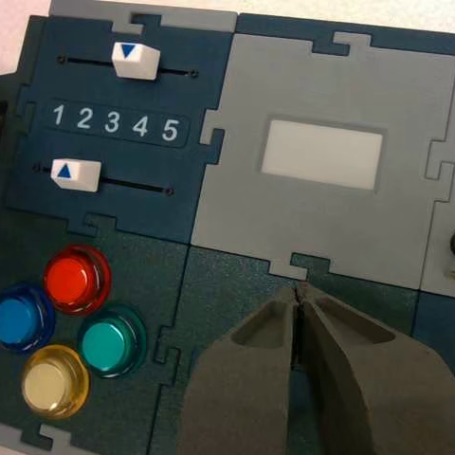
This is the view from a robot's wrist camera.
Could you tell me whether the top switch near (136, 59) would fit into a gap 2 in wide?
yes

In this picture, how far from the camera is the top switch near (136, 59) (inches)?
Depth: 6.9 in.

